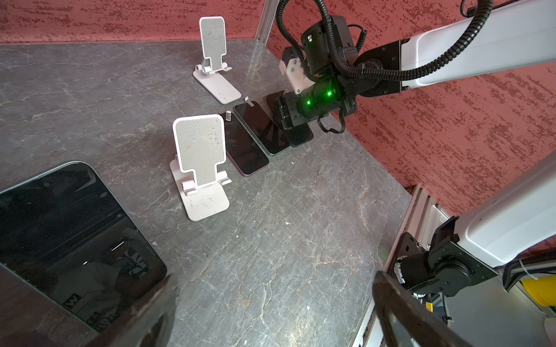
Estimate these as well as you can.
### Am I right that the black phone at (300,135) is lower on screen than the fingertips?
no

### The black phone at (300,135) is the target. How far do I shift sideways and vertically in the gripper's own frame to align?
61 millimeters to the right and 57 millimeters down

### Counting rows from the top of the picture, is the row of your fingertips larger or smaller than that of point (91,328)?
smaller

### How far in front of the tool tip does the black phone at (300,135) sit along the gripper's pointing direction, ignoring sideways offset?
413 millimeters

